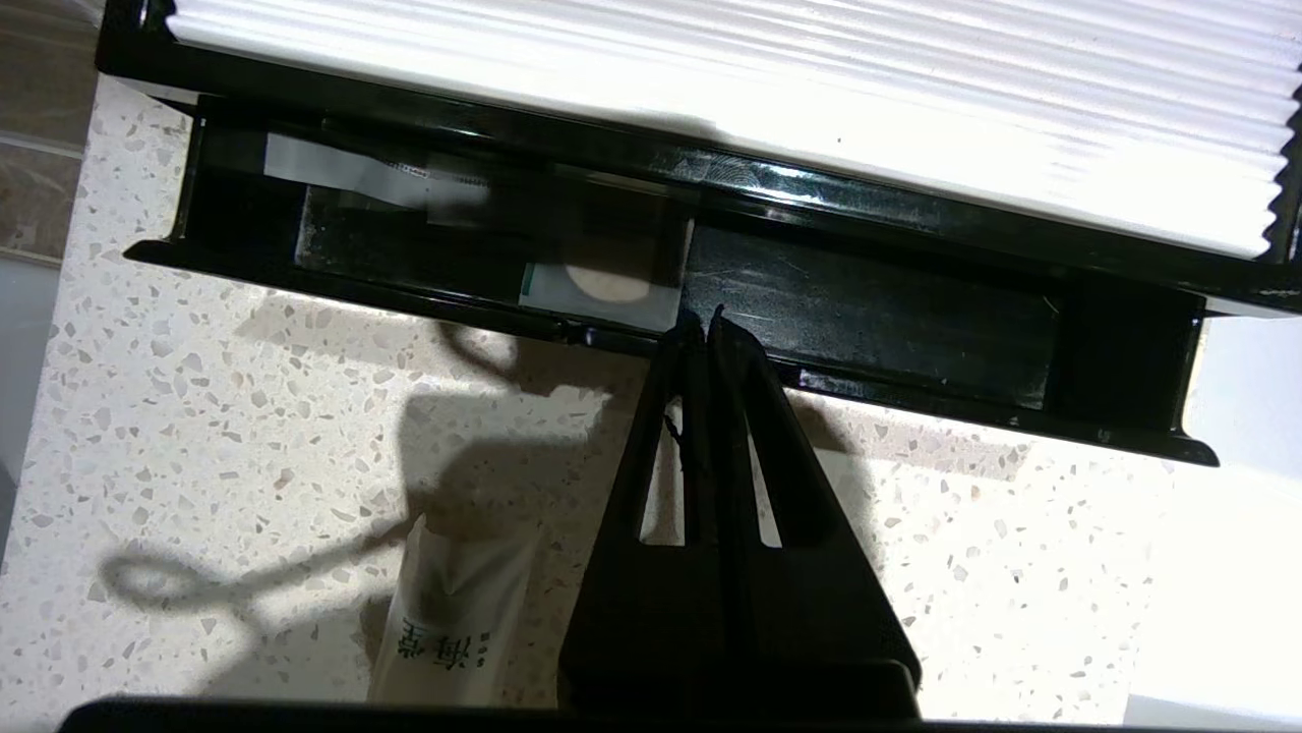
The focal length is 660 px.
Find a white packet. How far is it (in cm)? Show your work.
Position in the image: (463, 578)
Edge pixels: (390, 602), (513, 633)
Size in the image = sqrt((513 - 390)**2 + (633 - 602)**2) = 127 px
Physical size ~ 3.1 cm
Distance from the camera = focal length * physical size / size in the image = 660 * 3.1 / 127 = 16.1 cm
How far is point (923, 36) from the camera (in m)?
0.11
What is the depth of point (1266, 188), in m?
0.11
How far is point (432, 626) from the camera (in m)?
0.16
